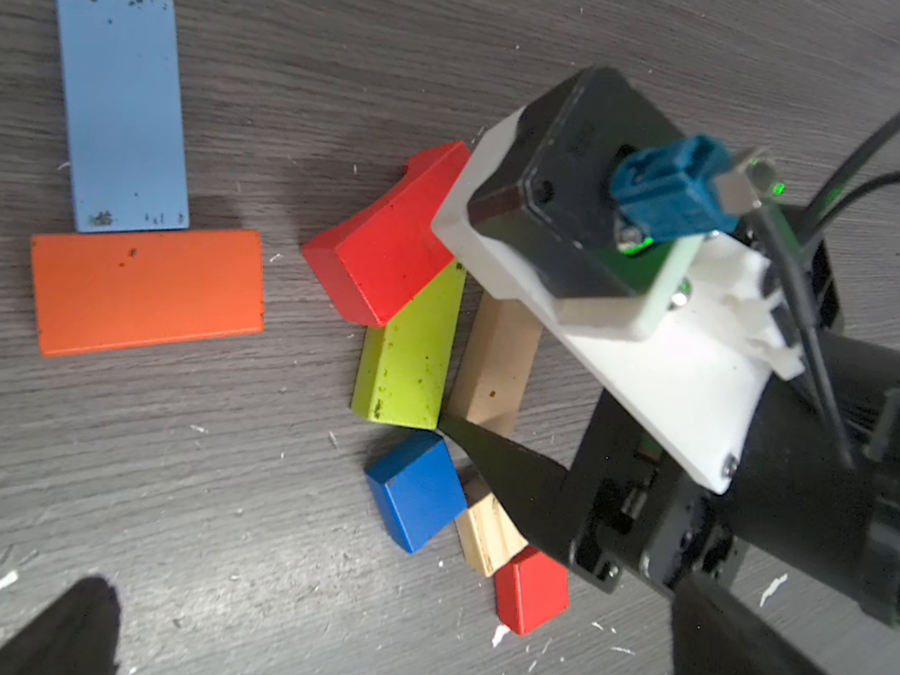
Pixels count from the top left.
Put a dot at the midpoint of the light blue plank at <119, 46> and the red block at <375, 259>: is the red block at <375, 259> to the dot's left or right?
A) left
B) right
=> B
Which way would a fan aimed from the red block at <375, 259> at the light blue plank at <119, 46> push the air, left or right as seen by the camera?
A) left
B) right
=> A
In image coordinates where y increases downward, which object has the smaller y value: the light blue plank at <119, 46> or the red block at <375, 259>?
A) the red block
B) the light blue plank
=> B
